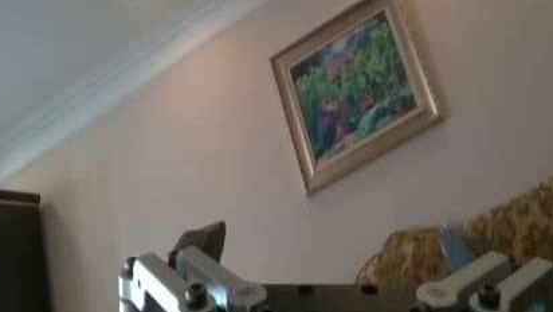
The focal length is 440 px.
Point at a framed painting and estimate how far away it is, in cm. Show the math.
Position in the image: (359, 86)
Endpoints: (288, 124), (418, 50)
Apparent size = sqrt((418 - 288)^2 + (124 - 50)^2) = 150 px
Actual size ≈ 77.9 cm
Distance = focal length * actual size / apparent size = 440 * 77.9 / 150 = 228.5 cm
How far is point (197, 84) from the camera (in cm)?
276.5
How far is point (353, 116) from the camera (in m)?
2.420
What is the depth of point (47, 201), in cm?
296.9
